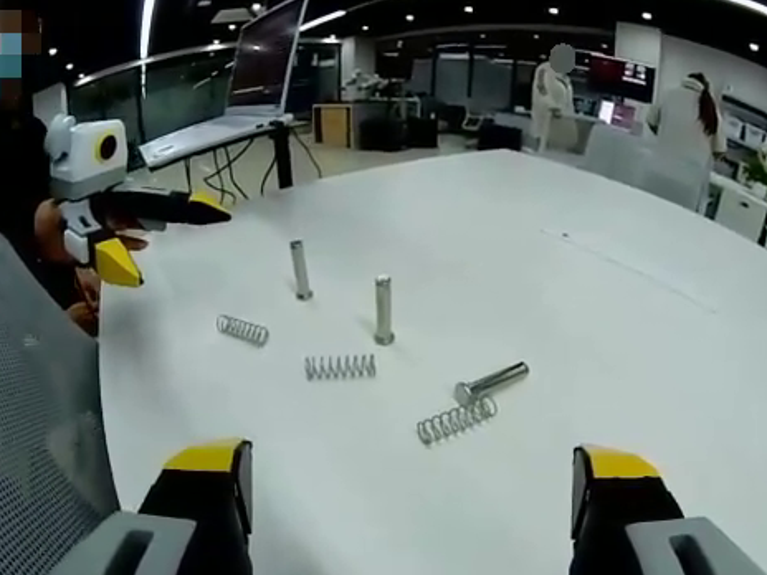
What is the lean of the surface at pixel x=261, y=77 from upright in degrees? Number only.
14

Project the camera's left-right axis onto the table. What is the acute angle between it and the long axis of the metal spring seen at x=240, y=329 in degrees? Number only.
20

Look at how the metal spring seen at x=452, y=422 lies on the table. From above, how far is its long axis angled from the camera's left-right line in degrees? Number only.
19

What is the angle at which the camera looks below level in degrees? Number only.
33

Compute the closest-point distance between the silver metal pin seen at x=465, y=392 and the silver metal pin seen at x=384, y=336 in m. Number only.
0.071

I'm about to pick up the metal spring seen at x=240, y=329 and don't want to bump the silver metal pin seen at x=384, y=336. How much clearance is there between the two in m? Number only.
0.095

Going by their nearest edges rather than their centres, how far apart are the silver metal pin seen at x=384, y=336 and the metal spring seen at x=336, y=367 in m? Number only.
0.017

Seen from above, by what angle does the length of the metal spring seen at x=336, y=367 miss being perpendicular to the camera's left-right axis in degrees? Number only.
88

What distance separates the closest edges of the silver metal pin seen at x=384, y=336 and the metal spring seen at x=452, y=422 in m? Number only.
0.079

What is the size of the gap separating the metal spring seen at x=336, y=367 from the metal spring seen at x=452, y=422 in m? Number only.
0.056

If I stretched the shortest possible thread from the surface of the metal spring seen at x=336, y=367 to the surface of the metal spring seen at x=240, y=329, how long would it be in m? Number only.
0.050

